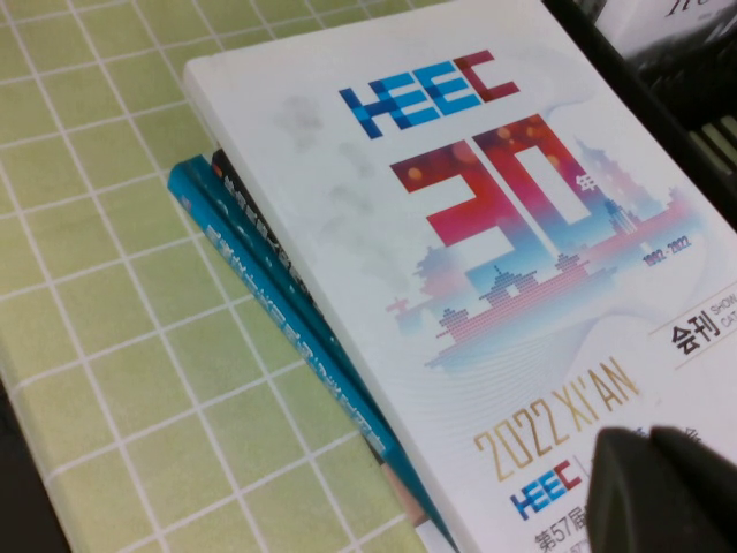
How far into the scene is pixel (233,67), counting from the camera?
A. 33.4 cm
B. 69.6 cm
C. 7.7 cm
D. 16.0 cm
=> A
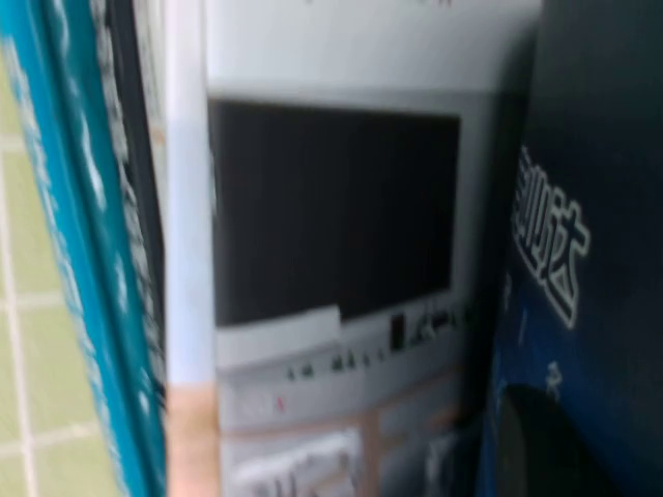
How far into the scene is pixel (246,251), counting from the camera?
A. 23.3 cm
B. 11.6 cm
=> B
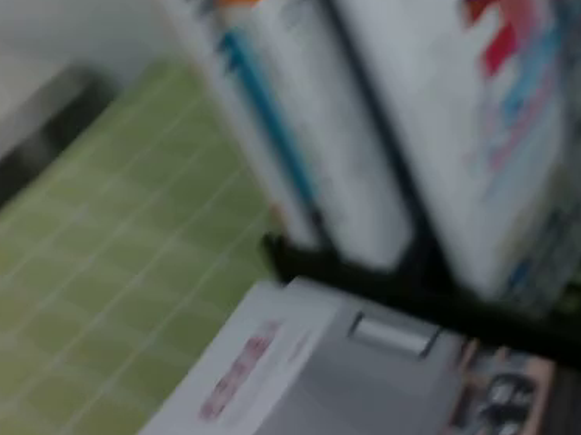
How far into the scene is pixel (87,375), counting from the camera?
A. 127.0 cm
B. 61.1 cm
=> B
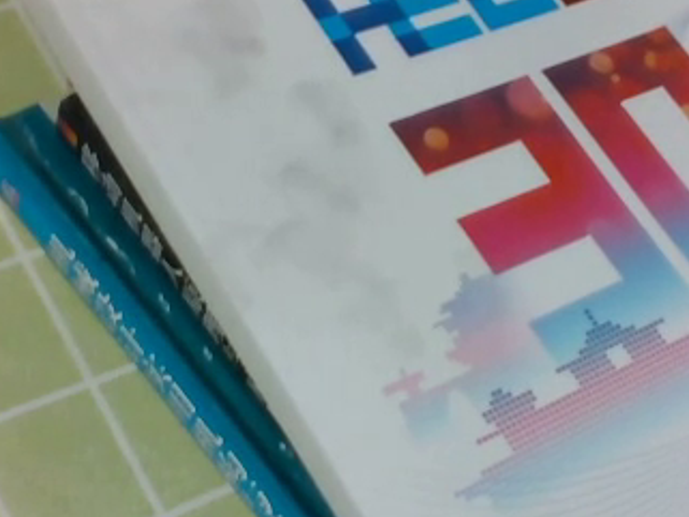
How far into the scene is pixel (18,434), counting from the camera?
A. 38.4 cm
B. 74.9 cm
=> A
